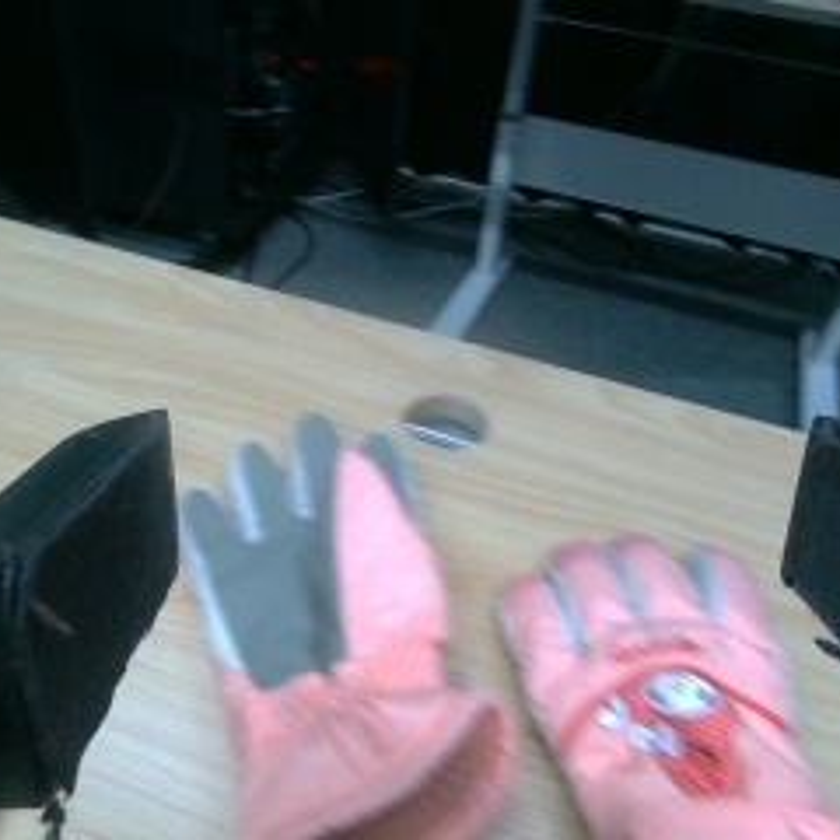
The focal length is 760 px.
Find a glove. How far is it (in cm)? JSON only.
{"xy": [635, 631], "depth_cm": 29.1}
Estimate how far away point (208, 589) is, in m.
0.309
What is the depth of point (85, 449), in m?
0.083
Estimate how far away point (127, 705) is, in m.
0.298
